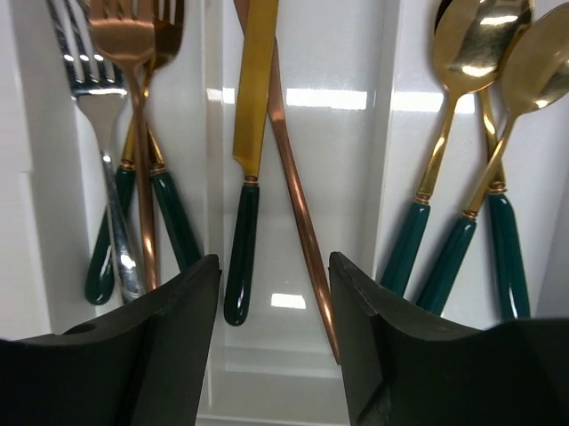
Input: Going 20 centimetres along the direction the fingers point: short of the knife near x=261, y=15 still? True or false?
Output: false
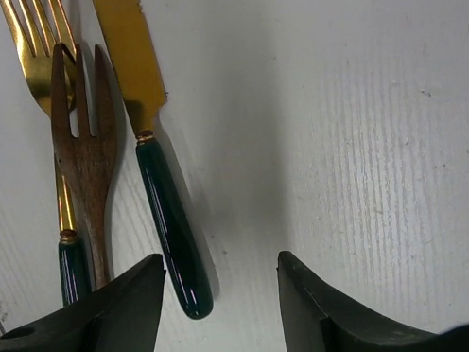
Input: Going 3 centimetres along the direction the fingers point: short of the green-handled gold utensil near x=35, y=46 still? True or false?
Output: true
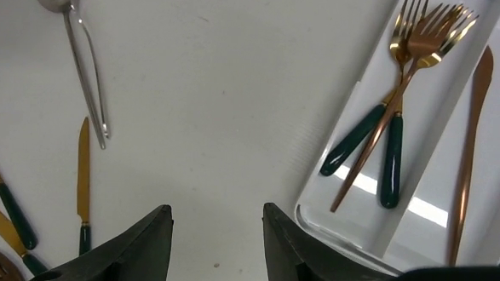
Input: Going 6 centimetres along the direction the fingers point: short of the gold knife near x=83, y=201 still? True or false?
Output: true
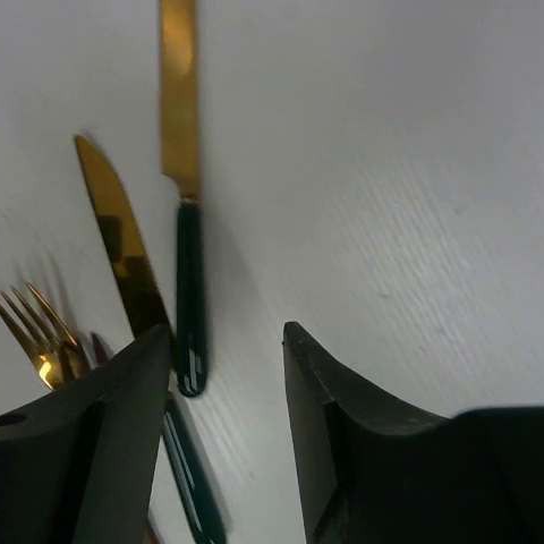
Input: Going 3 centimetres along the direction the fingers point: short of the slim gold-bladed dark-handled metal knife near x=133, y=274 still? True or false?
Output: true
